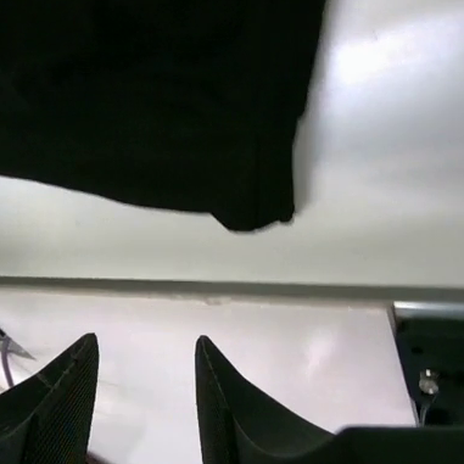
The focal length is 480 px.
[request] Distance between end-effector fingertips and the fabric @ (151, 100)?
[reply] The gap between the jaw tips and the fabric @ (151, 100) is about 114 millimetres.
